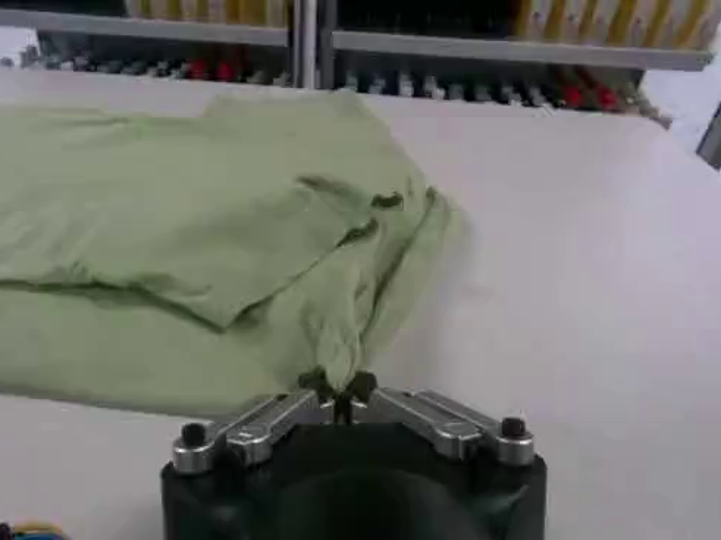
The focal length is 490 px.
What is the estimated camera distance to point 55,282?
26.1 centimetres

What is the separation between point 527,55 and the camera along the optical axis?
3.905ft

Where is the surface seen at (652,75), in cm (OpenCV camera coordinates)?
(94.4, -62.9, 164.6)

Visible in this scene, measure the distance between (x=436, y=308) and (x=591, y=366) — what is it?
0.083 m

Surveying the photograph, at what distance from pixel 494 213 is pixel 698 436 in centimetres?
19.8

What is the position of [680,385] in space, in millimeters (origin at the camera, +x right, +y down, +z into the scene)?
(158, 57, 249)

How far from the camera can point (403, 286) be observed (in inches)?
11.25

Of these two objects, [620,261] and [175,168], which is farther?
[175,168]

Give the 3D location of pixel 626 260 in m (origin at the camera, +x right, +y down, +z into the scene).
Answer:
(0.178, -0.006, 0.339)

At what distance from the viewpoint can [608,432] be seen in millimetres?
222

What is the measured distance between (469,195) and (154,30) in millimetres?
1143

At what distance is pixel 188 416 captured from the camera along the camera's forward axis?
206mm

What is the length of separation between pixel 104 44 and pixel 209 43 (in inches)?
13.73

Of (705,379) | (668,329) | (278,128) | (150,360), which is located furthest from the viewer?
(278,128)

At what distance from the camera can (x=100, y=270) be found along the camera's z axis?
264 millimetres

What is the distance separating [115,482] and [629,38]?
1381mm

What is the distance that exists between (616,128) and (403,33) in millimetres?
771

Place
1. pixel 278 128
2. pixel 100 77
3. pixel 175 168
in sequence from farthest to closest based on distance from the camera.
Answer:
pixel 100 77 > pixel 278 128 > pixel 175 168

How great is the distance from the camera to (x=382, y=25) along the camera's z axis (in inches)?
46.99

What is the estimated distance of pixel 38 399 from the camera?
0.205 metres

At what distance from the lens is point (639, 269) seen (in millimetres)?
332

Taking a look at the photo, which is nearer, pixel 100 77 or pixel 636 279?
pixel 636 279
